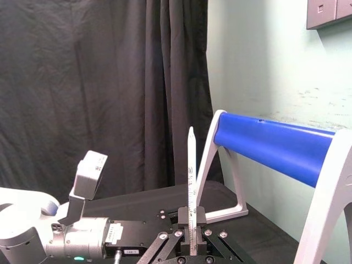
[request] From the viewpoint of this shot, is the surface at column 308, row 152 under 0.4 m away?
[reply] yes
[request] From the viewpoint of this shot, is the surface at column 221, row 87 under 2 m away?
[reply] yes
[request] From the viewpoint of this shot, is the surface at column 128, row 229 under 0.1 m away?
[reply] no
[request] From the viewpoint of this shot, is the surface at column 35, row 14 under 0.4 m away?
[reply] no
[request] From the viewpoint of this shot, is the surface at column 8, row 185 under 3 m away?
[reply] yes
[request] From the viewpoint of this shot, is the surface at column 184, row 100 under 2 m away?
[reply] yes
